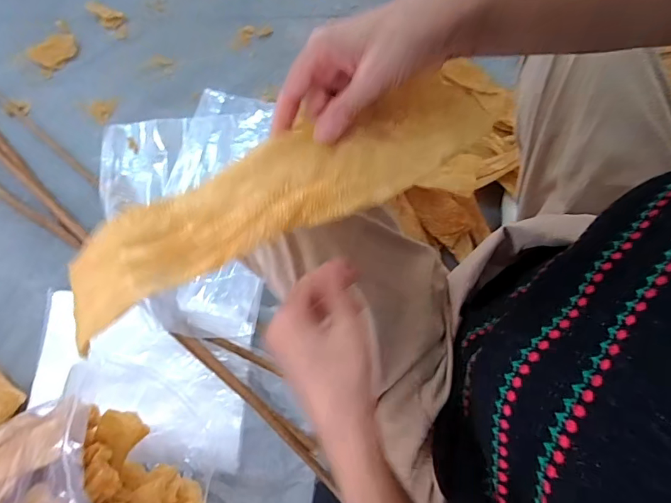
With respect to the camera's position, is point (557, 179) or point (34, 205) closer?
point (557, 179)

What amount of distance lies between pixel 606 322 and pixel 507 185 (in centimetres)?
61.8

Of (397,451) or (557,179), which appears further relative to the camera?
(557,179)

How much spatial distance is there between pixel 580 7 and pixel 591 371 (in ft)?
0.83

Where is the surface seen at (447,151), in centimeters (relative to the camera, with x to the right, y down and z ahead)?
(7.6, -6.8, 30.8)

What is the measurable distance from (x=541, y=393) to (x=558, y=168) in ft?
1.16

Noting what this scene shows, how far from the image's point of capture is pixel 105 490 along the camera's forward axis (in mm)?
524

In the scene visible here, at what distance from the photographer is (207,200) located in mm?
324

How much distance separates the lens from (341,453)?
10.91 inches

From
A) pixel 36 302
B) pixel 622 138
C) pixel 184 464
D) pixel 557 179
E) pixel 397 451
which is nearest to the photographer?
pixel 397 451

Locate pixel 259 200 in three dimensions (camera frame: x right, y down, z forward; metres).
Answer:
(-0.053, -0.035, 0.313)

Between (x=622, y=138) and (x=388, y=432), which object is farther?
(x=622, y=138)

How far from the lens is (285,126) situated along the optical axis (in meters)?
0.32

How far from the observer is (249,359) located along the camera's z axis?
2.463 ft

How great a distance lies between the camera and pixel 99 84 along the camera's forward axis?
0.93 m

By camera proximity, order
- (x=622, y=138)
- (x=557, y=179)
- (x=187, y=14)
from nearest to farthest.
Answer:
(x=622, y=138), (x=557, y=179), (x=187, y=14)

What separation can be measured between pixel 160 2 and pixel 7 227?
538 mm

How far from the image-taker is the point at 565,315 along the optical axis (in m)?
0.27

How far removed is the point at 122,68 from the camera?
93.4cm

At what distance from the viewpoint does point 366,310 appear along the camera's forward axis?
1.255 ft

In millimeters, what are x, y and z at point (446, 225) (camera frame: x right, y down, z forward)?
(192, -45, 783)

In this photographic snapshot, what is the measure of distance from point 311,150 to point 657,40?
0.941 ft

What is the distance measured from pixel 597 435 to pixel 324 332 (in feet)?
0.53
